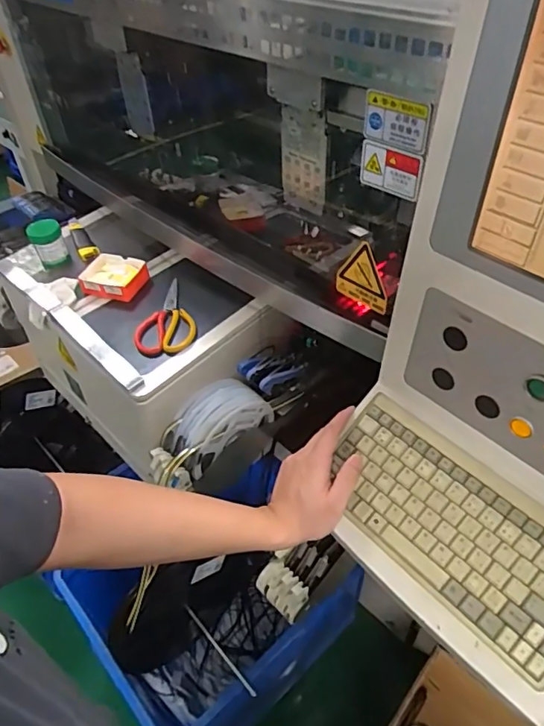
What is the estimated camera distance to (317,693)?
1.71 meters

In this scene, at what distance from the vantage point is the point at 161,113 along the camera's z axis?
48.89 inches

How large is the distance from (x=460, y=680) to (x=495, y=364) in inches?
36.01

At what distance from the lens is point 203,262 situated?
3.334 ft

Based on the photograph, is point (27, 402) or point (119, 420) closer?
point (119, 420)

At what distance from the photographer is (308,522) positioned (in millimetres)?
542

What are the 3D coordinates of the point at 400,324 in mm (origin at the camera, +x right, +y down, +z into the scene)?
(132, -39, 537)

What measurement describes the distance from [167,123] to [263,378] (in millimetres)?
751

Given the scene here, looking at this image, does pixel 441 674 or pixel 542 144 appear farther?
pixel 441 674

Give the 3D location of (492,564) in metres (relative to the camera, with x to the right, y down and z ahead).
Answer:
(0.205, 0.187, 0.484)

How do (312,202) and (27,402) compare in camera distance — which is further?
(27,402)

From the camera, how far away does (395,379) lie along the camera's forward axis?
574 millimetres

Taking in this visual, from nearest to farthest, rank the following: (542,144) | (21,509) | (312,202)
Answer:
(542,144) → (21,509) → (312,202)

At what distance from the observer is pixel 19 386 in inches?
56.03

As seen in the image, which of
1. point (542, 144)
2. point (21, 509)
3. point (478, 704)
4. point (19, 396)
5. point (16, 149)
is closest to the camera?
point (542, 144)

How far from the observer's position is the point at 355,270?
2.453 feet

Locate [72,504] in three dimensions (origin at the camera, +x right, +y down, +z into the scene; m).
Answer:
(-0.166, 0.118, 0.437)

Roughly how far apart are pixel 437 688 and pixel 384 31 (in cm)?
120.6

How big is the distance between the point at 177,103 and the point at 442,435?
102.3 centimetres

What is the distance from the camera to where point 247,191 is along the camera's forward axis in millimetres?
1265

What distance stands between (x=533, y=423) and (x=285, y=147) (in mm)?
618

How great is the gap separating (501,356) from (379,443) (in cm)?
17.2

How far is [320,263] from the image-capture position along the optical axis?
101.6 cm
